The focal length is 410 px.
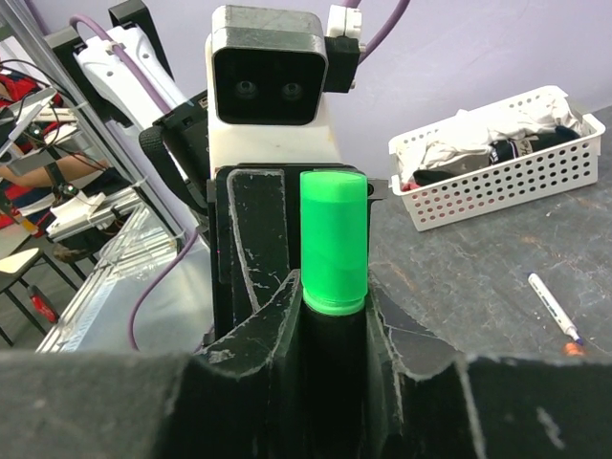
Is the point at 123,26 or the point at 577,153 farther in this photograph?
the point at 577,153

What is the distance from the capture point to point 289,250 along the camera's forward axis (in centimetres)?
16.2

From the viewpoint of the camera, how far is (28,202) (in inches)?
63.12

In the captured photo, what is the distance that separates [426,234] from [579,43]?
473 millimetres

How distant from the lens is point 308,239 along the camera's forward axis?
106mm

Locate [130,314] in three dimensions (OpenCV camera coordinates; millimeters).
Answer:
(-332, 161, 814)

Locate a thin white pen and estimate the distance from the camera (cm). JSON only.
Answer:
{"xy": [553, 306], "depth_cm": 43.3}

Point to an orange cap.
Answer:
(572, 349)

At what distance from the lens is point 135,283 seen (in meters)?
0.925

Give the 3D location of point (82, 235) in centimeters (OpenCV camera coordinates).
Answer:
(-76.5, 2.2, 148.5)

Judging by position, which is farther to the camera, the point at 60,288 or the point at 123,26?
the point at 60,288

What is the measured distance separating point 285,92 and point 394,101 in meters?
0.664

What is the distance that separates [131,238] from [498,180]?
94.3cm

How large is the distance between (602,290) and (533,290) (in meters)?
0.071

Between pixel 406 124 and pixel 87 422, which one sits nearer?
pixel 87 422

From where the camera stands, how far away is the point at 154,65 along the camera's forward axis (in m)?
0.370

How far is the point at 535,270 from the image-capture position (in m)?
0.490

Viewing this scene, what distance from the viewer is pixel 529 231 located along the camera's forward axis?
0.543 metres

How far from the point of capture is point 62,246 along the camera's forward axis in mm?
1666
